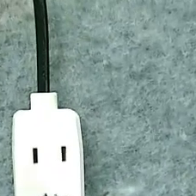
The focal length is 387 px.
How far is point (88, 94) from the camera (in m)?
0.184
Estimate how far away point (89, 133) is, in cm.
18.6
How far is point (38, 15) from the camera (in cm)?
16.3
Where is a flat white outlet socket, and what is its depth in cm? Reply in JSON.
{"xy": [48, 154], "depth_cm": 16.4}
